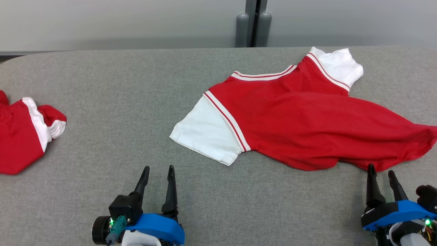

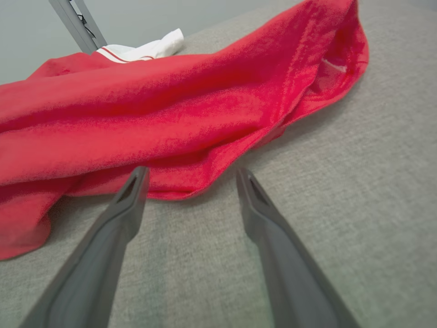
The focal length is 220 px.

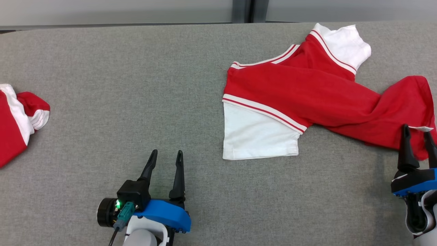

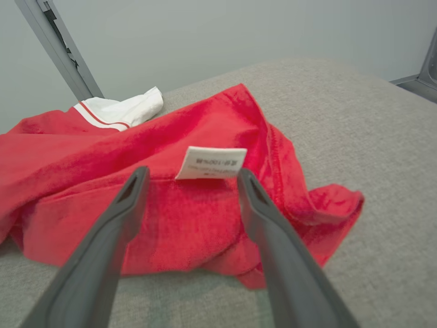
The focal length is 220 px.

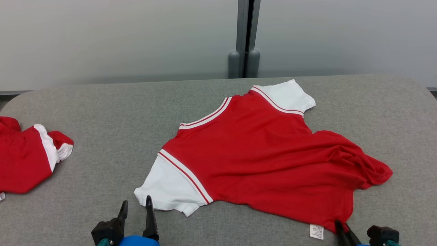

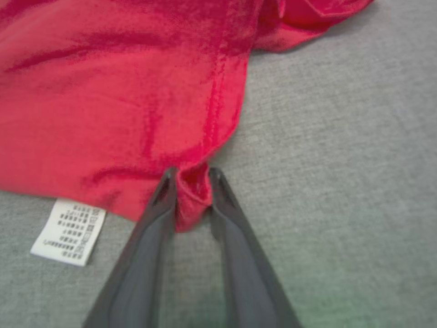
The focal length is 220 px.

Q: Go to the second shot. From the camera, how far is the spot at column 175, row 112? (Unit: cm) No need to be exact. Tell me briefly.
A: Somewhere near 13 centimeters.
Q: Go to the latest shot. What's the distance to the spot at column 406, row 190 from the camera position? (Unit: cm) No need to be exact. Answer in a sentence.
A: The spot at column 406, row 190 sits about 9 centimeters away.
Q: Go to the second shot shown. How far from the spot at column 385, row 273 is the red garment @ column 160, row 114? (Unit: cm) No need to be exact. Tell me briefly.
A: Estimated: 13 centimeters.
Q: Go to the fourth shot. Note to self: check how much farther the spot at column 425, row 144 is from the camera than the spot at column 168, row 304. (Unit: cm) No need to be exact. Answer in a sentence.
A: It's 7 centimeters farther away.
